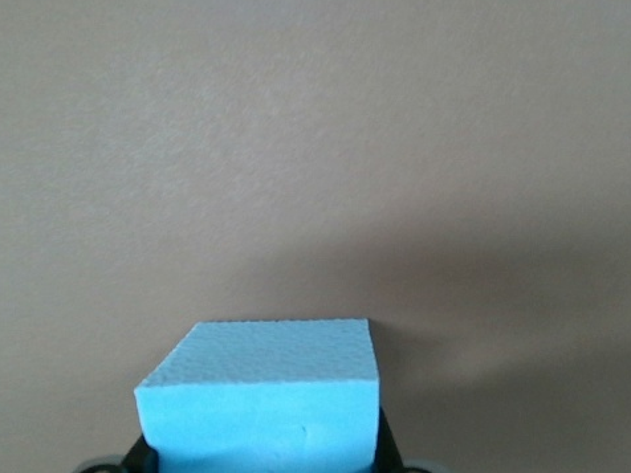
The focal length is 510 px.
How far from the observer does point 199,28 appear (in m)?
0.175

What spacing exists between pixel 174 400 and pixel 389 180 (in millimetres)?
97

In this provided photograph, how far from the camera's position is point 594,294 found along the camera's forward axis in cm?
17.0

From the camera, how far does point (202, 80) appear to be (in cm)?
17.6

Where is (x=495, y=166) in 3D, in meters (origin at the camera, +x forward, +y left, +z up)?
(0.170, -0.059, 0.023)

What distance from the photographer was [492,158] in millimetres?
170

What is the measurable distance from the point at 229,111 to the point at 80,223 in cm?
6.7

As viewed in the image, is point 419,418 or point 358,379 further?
point 419,418

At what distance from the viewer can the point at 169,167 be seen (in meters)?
0.179

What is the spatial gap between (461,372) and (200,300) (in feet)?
0.308

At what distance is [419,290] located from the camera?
174 millimetres

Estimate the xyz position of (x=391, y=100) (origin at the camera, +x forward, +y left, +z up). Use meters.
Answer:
(0.172, -0.025, 0.045)

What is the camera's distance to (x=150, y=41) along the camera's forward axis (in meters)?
0.177

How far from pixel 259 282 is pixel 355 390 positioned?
0.217 ft

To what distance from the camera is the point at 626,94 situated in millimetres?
166

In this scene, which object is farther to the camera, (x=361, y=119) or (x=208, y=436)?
(x=361, y=119)

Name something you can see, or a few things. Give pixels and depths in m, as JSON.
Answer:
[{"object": "blue block", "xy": [259, 420], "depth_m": 0.125}]
